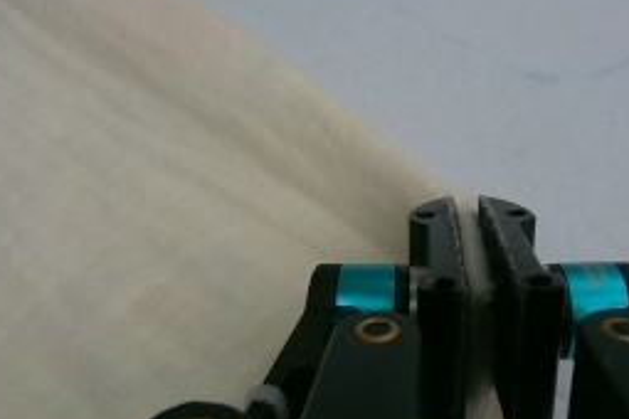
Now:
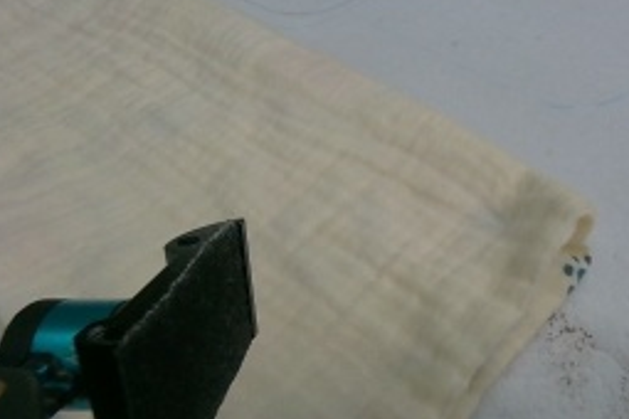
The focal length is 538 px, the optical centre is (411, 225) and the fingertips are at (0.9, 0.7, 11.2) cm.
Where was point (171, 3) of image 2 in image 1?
out of view
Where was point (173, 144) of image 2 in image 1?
out of view
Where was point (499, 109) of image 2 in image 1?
[451, 80]
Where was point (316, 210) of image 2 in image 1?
[140, 268]
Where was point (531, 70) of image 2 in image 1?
[503, 18]
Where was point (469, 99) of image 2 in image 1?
[409, 64]
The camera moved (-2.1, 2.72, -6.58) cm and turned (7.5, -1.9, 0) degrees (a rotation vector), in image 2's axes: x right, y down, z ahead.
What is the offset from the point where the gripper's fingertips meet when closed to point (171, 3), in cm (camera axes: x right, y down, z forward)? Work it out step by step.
In image 1: out of view, so can't triangulate
Depth by eye ≈ 24.9 cm
Right of the camera ≈ -11.2 cm
Down from the camera ≈ -10.4 cm
Offset = (right, down, depth) − fingertips = (-11.2, -10.4, 24.9) − (0.9, 0.7, 11.2) = (-12.1, -11.1, 13.7) cm
Between the fingers? no
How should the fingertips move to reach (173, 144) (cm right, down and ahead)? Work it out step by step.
In image 1: out of view, so can't triangulate
Depth by eye ≈ 19.1 cm
Right of the camera = (x − centre x) × depth / focal length = (173 − 411) × 19.1 / 538 = -8.4 cm
Down from the camera = (y − centre y) × depth / focal length = (144 − 225) × 19.1 / 538 = -2.9 cm
Offset = (right, down, depth) − fingertips = (-8.4, -2.9, 19.1) − (0.9, 0.7, 11.2) = (-9.3, -3.6, 7.9) cm
Between the fingers? no
